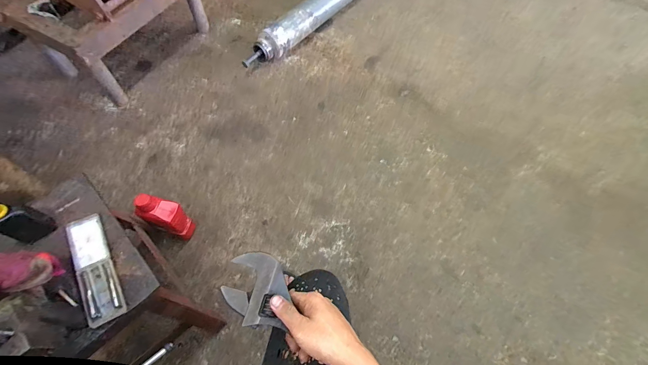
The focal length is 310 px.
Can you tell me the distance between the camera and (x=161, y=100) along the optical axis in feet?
4.087

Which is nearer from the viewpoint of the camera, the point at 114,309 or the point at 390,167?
the point at 114,309

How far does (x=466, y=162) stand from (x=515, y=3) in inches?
42.39

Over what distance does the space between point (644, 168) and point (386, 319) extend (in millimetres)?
1172

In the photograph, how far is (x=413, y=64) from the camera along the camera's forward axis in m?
1.429

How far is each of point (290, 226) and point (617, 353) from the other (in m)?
1.022

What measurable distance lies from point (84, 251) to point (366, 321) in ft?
2.375

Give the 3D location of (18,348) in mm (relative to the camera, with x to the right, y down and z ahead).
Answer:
(-379, 206, 383)

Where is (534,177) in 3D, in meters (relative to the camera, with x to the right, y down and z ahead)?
(0.779, -0.018, 1.141)

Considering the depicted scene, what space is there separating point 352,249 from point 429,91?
79.9 centimetres

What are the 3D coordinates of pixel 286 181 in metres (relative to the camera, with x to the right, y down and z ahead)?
(-0.137, -0.005, 1.129)

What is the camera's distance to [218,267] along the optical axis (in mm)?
954

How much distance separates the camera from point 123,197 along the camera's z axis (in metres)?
1.030

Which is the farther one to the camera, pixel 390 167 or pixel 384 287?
pixel 390 167

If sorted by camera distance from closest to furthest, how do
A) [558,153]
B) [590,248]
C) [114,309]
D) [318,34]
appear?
[114,309] → [590,248] → [558,153] → [318,34]

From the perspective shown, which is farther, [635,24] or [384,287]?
[635,24]

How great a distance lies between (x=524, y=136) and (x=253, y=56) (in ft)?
3.815

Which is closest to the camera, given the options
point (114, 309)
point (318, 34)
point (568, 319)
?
point (114, 309)

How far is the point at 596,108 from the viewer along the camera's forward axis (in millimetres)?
1302

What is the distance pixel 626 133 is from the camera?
124.7cm

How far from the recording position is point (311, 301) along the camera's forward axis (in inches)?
16.65

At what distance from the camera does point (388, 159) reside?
117.7cm

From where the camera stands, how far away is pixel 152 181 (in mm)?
1072
